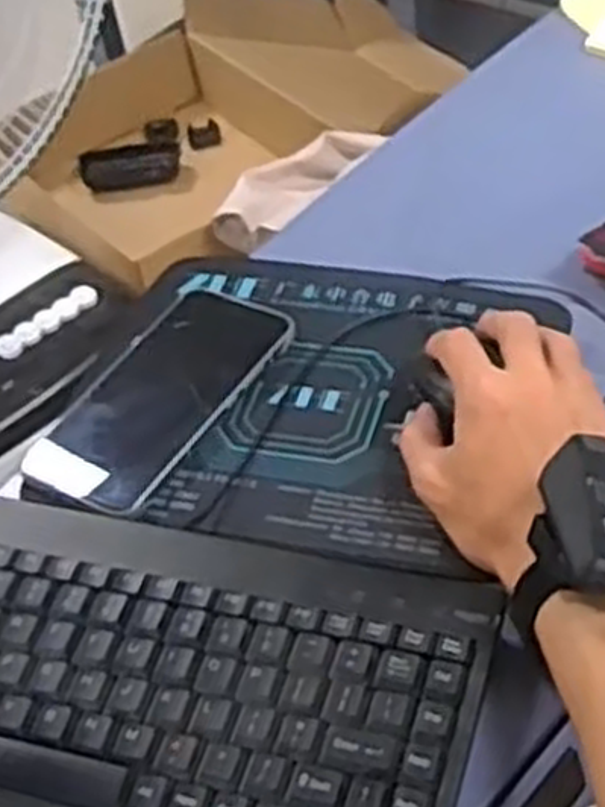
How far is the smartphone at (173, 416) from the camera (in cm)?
60.6
